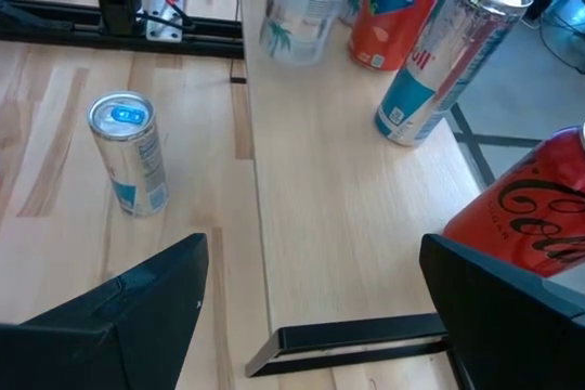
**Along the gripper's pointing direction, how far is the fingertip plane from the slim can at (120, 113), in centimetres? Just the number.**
20

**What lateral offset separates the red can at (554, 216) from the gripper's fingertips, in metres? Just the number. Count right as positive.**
+0.12

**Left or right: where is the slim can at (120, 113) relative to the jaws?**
left

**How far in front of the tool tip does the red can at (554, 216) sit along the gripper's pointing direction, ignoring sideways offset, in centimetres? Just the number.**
7

